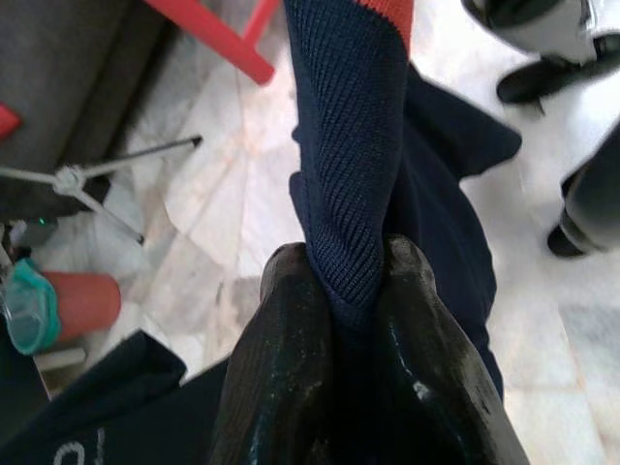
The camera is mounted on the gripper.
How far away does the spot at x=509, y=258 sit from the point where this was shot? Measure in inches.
It's roughly 27.4 in from the lens.

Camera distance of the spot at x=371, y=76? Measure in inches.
Roughly 2.5 in from the viewpoint.

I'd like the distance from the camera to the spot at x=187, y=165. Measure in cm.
115.2 cm, roughly.

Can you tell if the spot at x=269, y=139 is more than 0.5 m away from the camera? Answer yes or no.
Yes.

